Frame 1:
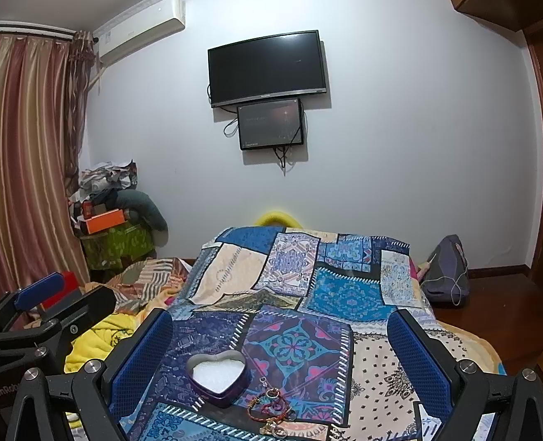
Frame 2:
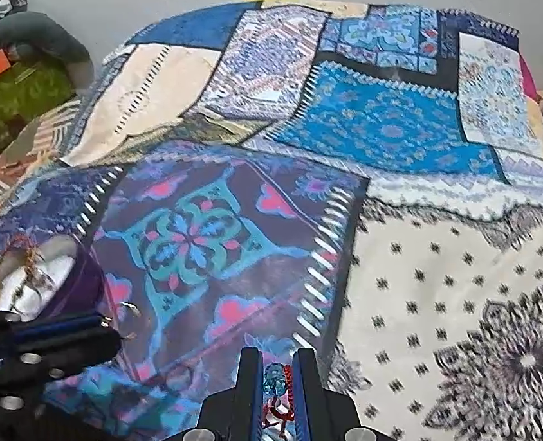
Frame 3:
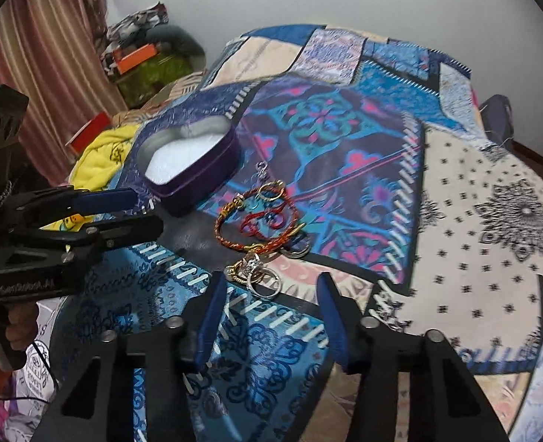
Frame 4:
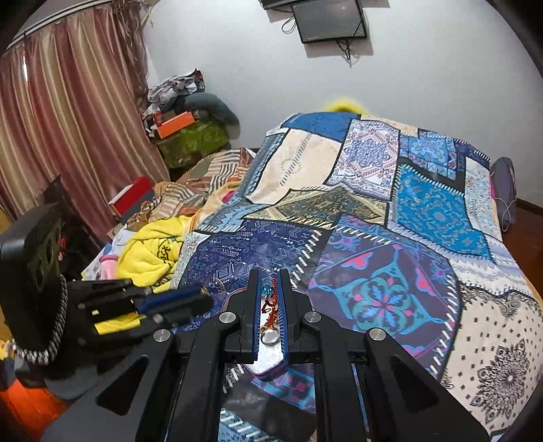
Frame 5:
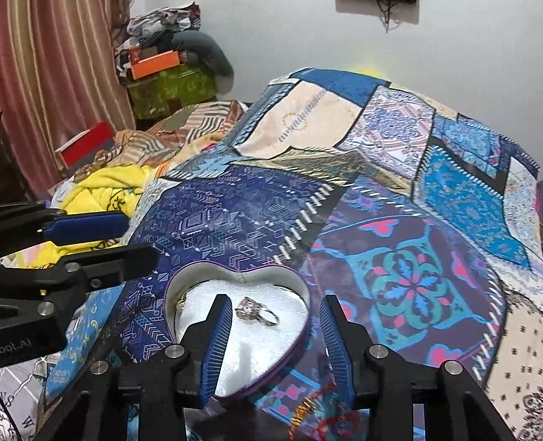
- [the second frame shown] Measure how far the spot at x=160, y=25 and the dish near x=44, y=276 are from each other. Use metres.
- approximately 0.64m
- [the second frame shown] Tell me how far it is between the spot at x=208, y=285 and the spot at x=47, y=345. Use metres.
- approximately 0.11m
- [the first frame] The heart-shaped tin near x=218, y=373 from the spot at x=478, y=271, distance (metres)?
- approximately 1.98m
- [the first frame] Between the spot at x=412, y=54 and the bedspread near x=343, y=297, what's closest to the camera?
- the bedspread near x=343, y=297
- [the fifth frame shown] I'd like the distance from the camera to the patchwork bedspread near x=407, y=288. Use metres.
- approximately 0.18m
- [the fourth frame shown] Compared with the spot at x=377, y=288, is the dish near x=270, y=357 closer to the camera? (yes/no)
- yes
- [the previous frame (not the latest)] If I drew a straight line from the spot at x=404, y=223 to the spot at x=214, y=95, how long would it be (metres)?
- approximately 1.56m
